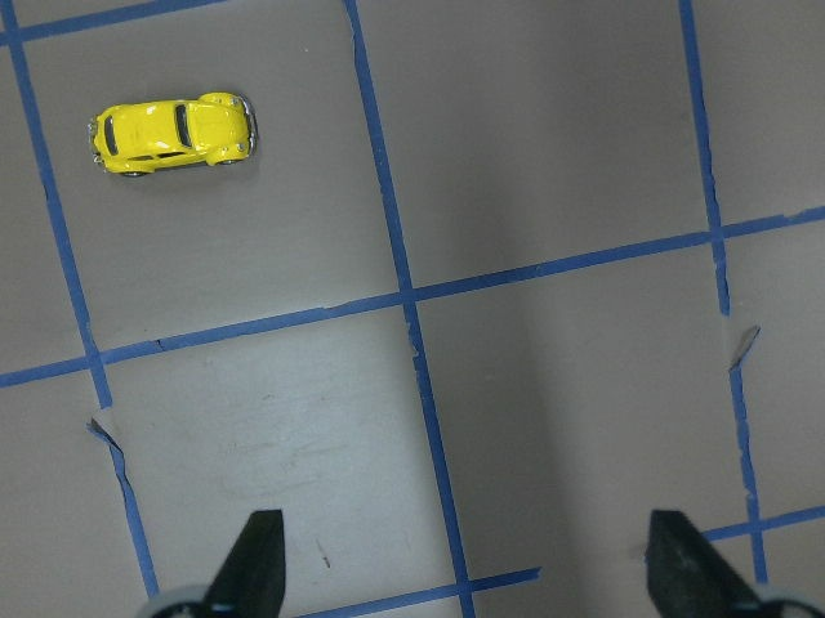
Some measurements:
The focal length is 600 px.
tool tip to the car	36 centimetres.
